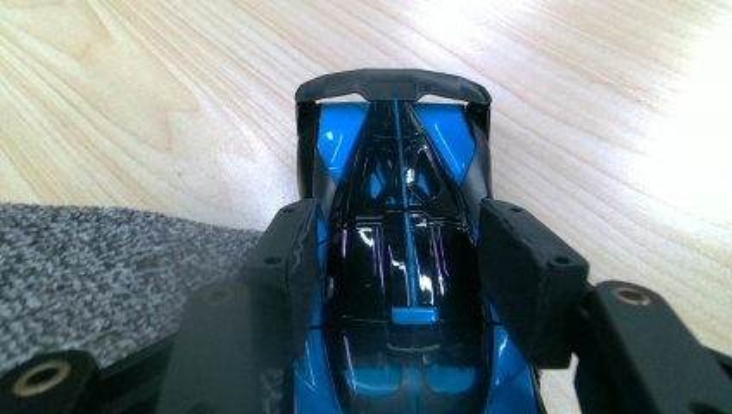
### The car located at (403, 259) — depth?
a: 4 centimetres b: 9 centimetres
b

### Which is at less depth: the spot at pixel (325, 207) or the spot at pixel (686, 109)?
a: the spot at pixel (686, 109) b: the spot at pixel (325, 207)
b

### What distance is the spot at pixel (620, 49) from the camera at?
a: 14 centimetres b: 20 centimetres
b

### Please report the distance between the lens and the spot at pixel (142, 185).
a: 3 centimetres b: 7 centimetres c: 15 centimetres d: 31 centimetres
c

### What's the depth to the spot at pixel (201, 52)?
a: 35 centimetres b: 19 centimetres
b

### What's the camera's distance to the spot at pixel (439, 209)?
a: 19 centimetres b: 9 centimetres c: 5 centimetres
b

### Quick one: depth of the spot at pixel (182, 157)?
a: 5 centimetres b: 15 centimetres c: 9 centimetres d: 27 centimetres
b

